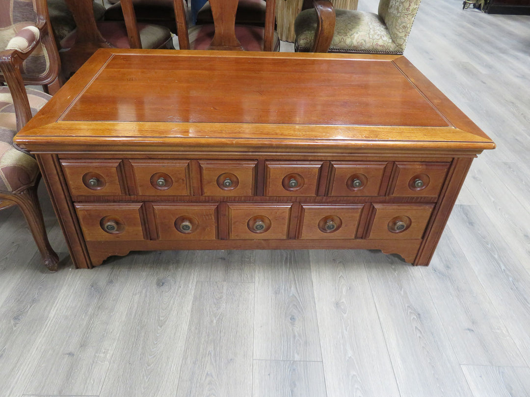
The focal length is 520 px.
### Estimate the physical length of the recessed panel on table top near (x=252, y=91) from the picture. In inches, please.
40.3 in.

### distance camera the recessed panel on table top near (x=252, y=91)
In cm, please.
148.5 cm.

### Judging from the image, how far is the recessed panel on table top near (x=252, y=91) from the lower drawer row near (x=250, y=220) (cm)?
36.9 cm.

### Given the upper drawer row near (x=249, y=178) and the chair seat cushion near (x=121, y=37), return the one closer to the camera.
The upper drawer row.

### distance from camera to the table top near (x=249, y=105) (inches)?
55.7 in.

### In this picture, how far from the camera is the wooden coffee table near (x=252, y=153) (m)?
1.321 m.

